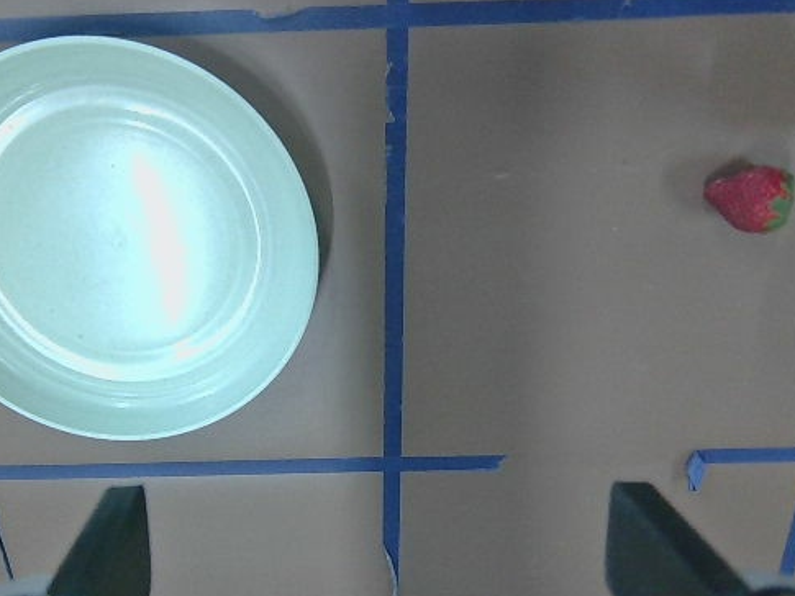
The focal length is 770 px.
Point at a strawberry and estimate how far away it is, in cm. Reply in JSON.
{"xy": [751, 197], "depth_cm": 34.0}
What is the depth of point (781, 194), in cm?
33.5
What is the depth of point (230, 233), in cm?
37.0
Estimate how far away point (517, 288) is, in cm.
38.7
